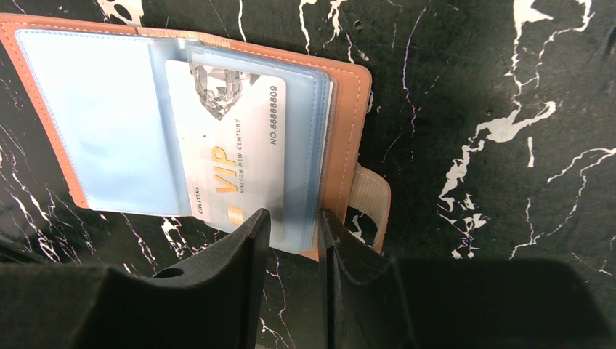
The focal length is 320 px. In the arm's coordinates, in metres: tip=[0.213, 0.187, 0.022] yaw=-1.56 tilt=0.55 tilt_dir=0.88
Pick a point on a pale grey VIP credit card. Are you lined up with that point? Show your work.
Pale grey VIP credit card: pixel (227, 102)
Where the gripper would land: (295, 211)
Error right in the picture ~ -0.026 m
Error up in the picture ~ 0.052 m
Picture right, in the arm's axes = (cos(yaw), sin(yaw)) = (cos(-1.56), sin(-1.56)) = (0.011, -1.000)
Picture up, in the arm's axes = (-sin(yaw), cos(yaw)) = (1.000, 0.011)
Move = error right * picture right + error up * picture up = -0.026 * (0.011, -1.000) + 0.052 * (1.000, 0.011) = (0.052, 0.027) m
Goal = tip + move = (0.213, 0.187) + (0.052, 0.027) = (0.265, 0.214) m
Distance to move = sqrt(0.052**2 + 0.027**2) = 0.059 m
Lined up (within 0.02 m)? 0.059 >= 0.02, so no
